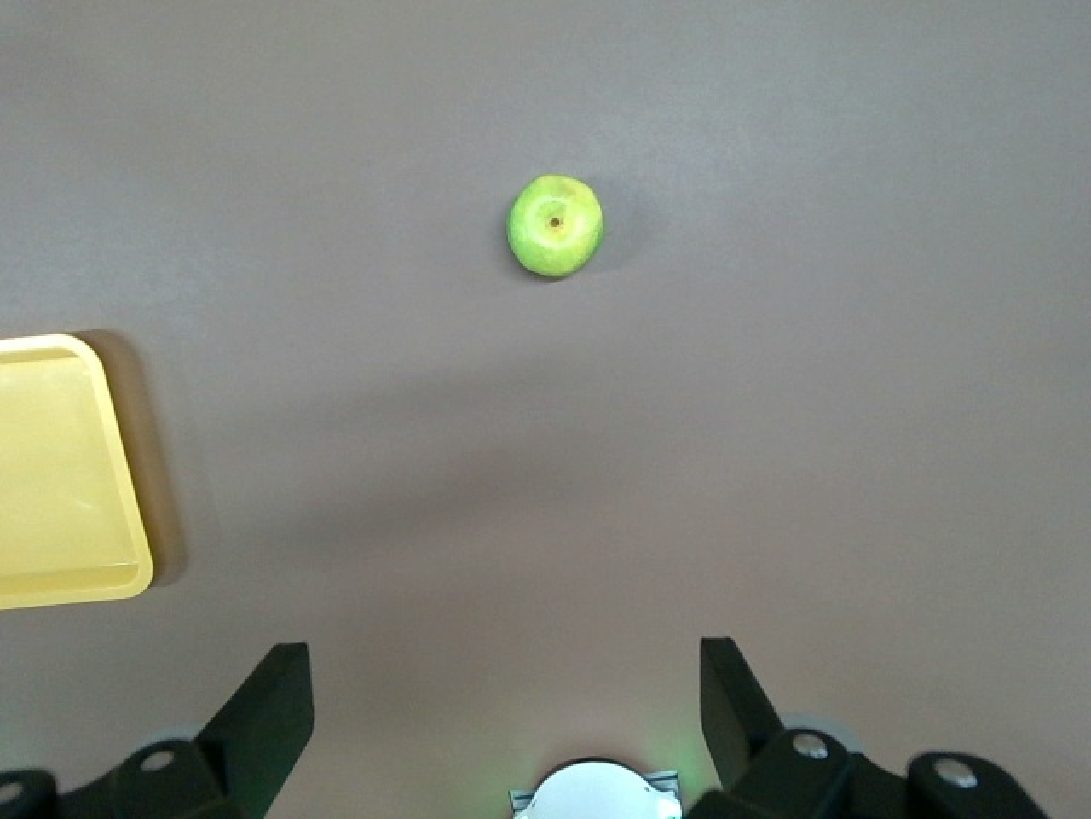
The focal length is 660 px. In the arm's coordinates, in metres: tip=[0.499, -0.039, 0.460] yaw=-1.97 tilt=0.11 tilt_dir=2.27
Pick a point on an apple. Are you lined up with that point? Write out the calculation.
Apple: pixel (554, 224)
Spot straight below the gripper: (558, 368)
Error right in the image: about 0.000 m
Error up in the image: about 0.126 m
Image right, in the arm's axes = (cos(yaw), sin(yaw)) = (cos(-1.97), sin(-1.97)) = (-0.389, -0.921)
Image up, in the arm's axes = (-sin(yaw), cos(yaw)) = (0.921, -0.389)
Move = error right * image right + error up * image up = 0.000 * (-0.389, -0.921) + 0.126 * (0.921, -0.389) = (0.116, -0.049) m
New position = tip + move = (0.499, -0.039) + (0.116, -0.049) = (0.615, -0.088) m
Distance to move = sqrt(0.116^2 + (-0.049)^2) = 0.126 m
Lined up (within 0.02 m)? 0.126 >= 0.02, so no
